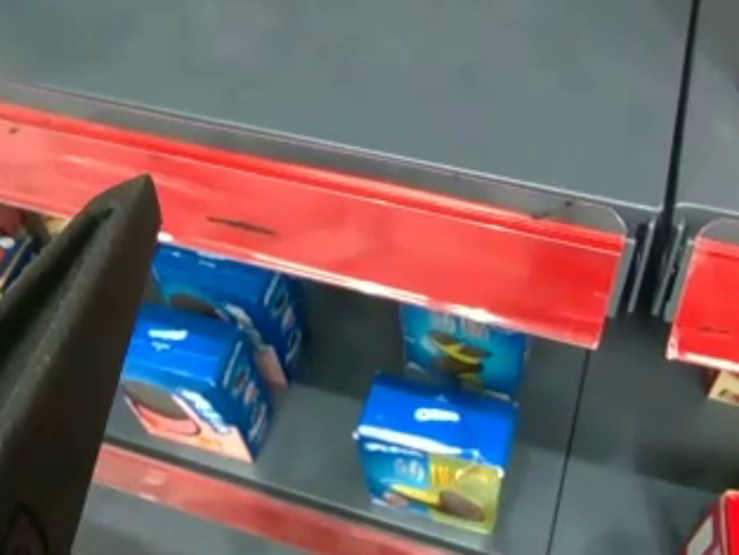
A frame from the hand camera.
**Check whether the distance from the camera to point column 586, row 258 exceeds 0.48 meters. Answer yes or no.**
no

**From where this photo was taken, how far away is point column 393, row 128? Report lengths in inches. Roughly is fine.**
about 10 inches

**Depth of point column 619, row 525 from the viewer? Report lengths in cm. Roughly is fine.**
about 54 centimeters

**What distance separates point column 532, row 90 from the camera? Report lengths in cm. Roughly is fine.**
about 26 centimeters

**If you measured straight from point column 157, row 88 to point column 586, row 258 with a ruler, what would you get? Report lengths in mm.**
about 161 millimeters

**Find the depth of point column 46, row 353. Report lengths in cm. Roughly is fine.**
about 9 centimeters

